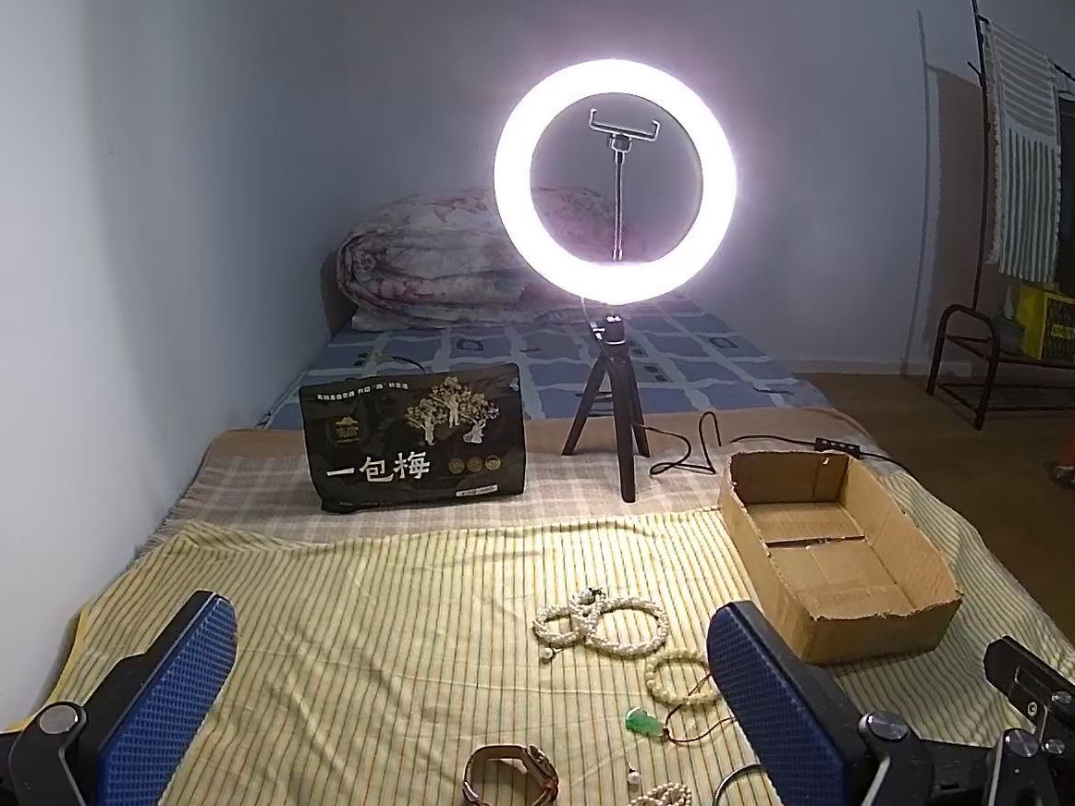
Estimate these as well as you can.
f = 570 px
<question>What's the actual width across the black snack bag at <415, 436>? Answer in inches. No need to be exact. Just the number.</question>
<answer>6</answer>
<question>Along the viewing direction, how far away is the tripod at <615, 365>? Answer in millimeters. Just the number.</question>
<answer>615</answer>
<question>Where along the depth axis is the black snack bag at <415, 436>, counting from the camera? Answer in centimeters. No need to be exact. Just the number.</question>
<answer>61</answer>
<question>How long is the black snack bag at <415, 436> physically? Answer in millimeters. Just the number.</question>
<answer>233</answer>
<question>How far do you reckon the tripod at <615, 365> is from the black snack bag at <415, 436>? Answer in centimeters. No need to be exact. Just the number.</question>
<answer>23</answer>
